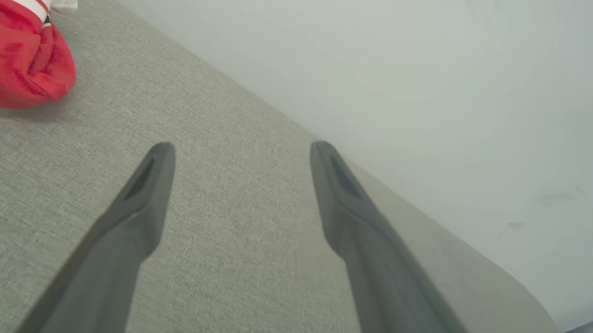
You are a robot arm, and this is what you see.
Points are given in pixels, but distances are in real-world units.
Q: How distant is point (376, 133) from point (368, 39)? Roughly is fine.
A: approximately 200 millimetres
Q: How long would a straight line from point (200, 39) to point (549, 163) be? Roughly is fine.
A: approximately 754 millimetres
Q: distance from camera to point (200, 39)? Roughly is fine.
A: approximately 607 millimetres
